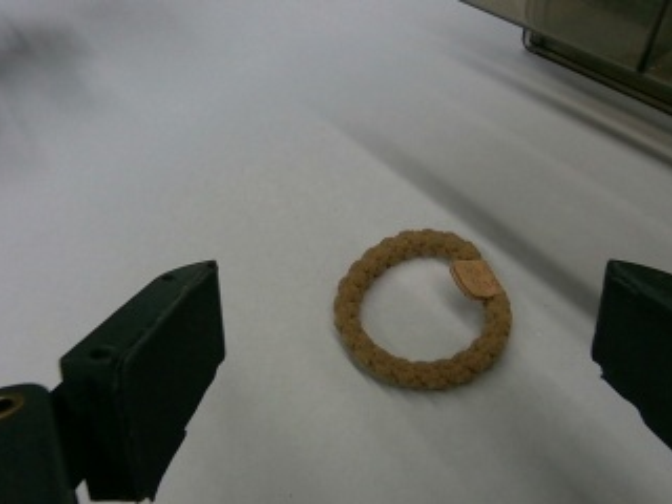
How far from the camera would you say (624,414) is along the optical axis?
119 mm

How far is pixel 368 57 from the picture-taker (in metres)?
0.233

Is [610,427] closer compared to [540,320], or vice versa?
[610,427]

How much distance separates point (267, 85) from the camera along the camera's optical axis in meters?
0.237

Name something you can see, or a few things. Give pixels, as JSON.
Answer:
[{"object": "braided tan ring", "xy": [423, 307]}]

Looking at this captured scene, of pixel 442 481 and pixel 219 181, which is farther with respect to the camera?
pixel 219 181

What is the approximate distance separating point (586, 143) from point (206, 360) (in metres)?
0.162

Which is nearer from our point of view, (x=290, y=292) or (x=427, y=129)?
(x=290, y=292)

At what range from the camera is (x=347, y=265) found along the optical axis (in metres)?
0.165

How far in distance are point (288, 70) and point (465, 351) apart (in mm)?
177

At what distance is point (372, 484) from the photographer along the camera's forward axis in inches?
4.88

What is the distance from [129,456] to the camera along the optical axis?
0.217 feet

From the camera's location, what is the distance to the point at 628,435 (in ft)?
0.381

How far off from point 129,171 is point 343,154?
0.338 feet

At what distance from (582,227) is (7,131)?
0.962ft

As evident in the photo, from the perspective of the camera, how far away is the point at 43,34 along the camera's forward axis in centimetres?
32.2

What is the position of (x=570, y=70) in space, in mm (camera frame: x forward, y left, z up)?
(198, -106, 82)

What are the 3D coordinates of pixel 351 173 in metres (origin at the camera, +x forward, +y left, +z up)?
(0.190, -0.007, 0.033)
